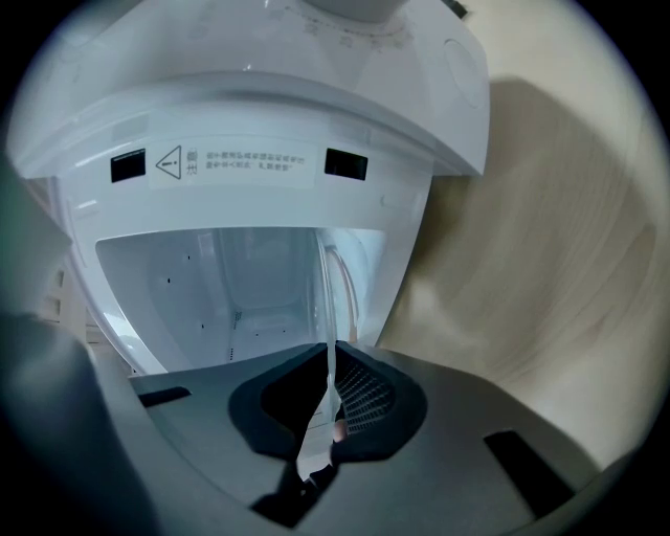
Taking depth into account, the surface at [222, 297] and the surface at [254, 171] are 346 mm apart.
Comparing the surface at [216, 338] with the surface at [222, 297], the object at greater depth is the surface at [222, 297].
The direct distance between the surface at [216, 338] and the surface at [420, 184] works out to 396 mm.
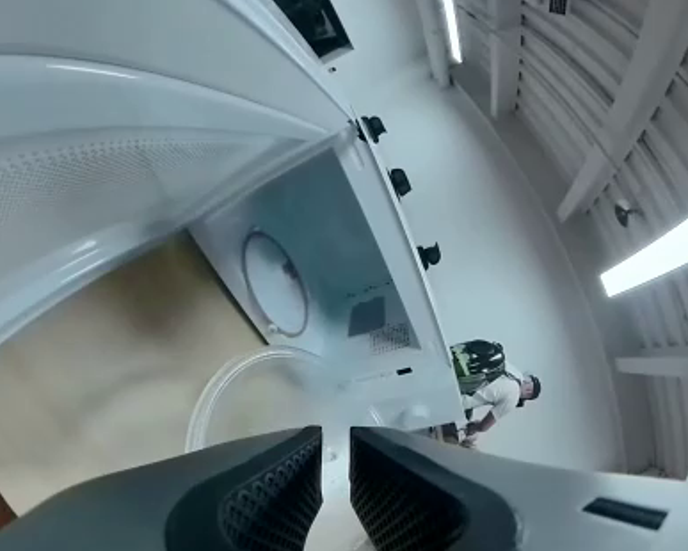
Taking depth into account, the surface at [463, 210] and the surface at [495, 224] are 424 mm apart.
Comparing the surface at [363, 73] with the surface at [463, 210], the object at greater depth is the surface at [363, 73].
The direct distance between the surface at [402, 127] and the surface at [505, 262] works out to 2460 mm.
